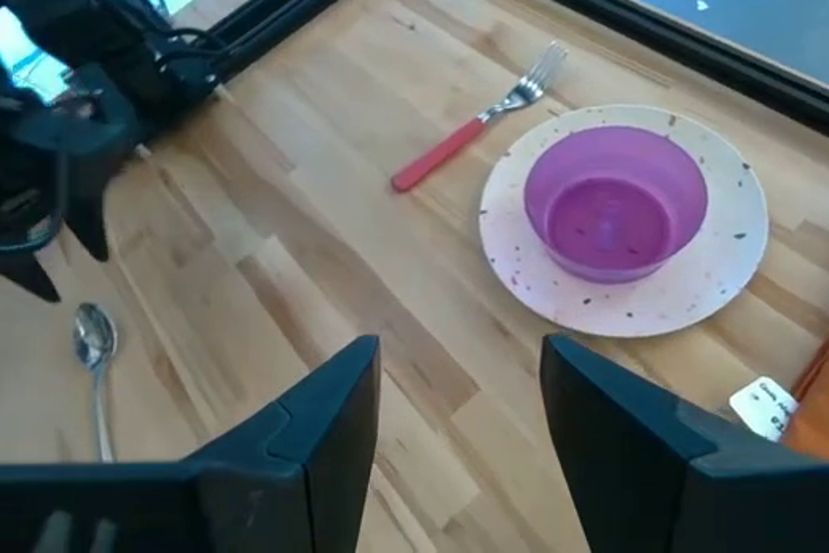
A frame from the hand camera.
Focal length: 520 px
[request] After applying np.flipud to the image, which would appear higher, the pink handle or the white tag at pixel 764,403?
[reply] The white tag
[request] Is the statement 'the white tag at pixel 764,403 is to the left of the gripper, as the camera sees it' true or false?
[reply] False
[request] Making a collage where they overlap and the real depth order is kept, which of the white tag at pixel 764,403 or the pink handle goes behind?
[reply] The pink handle
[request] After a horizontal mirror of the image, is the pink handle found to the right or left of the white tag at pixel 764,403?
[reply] Right
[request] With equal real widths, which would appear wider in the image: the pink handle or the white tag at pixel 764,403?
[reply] The white tag
